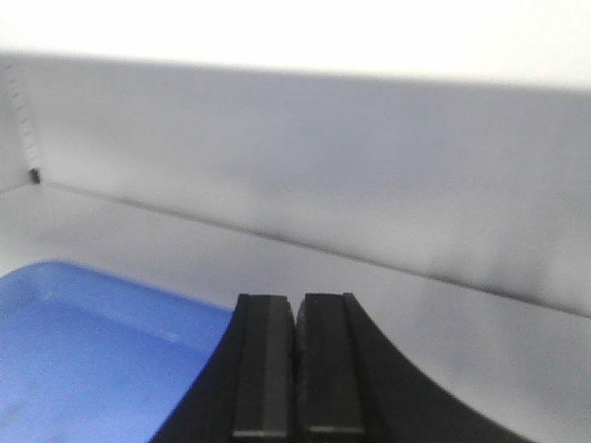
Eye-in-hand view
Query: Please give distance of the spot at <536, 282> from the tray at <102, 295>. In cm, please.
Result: Approximately 41.4 cm.
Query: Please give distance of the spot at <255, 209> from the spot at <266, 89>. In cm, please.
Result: Approximately 15.2 cm.
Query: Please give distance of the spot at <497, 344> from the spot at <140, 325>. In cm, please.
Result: Approximately 31.7 cm.
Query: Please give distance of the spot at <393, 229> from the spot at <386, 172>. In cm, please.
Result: Approximately 6.5 cm.
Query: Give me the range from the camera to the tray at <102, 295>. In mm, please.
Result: Approximately 434 mm.
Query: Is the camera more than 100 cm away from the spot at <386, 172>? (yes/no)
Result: No.
